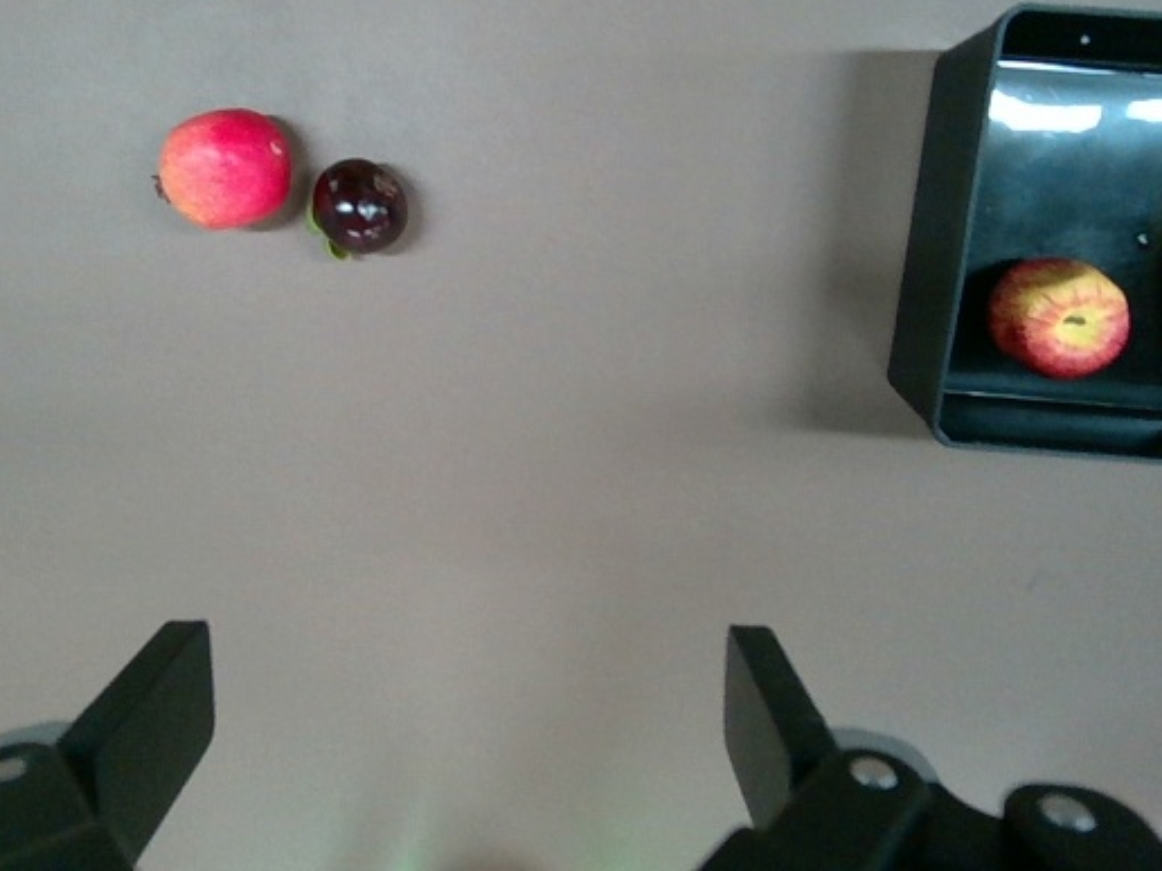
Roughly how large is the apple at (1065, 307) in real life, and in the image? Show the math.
Physical span ≈ 6.8 cm
Edge pixels: (1029, 366), (1091, 266)
Span in the image = √((1091 − 1029)² + (366 − 266)²) = 118 px
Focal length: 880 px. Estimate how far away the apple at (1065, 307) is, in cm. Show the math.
Distance from the camera = focal length × physical span ÷ span in the image = 880 × 6.8 ÷ 118 = 50.7 cm
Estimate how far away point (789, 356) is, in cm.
59.2
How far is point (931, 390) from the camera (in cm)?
50.3
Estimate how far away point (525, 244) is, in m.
0.586
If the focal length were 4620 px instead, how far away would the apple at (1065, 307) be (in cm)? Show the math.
Distance from the camera = focal length × physical span ÷ span in the image = 4620 × 6.8 ÷ 118 = 266.2 cm
